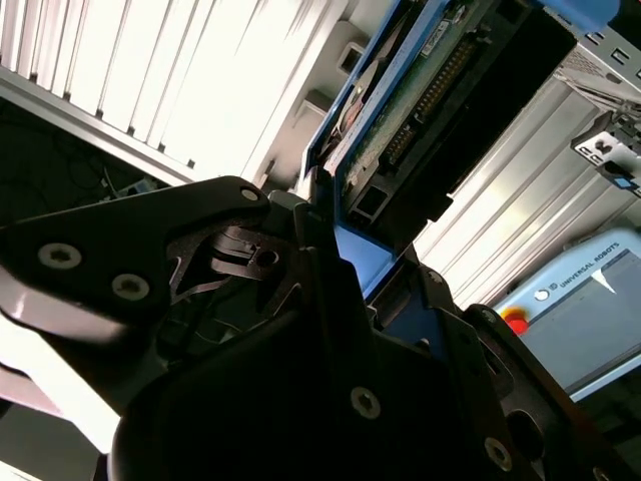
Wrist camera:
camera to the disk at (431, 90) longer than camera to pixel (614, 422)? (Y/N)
N
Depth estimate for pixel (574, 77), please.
34.4 cm
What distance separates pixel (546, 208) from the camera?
48.5 cm
